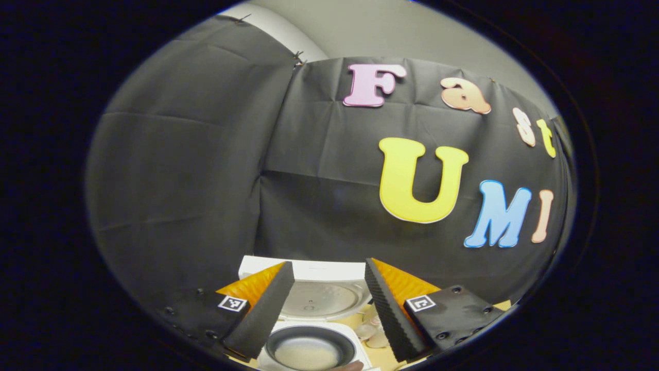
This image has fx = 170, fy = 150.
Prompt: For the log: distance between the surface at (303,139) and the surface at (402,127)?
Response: ~0.459 meters

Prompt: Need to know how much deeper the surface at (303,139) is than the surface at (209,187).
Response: ~0.214 meters

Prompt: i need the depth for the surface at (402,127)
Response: ~0.596 meters

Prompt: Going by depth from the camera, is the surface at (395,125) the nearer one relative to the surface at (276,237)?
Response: yes

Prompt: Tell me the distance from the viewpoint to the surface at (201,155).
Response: ~0.479 meters

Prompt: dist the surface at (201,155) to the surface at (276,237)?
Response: ~0.550 meters

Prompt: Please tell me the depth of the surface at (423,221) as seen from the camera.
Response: ~0.532 meters

